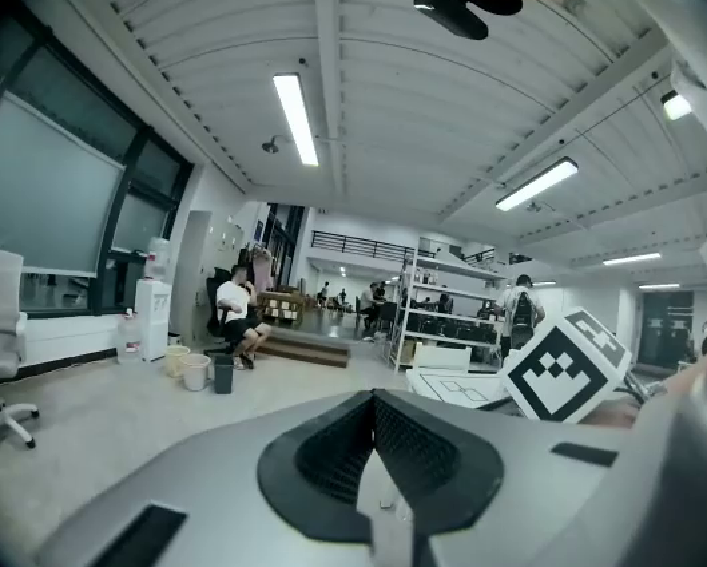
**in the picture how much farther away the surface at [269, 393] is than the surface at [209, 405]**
The gap is 1.5 feet.

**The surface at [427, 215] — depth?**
Roughly 11.8 feet.

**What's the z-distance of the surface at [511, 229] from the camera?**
Looks like 10.8 feet.

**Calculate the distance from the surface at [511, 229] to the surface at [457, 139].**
The distance is about 8.6 feet.

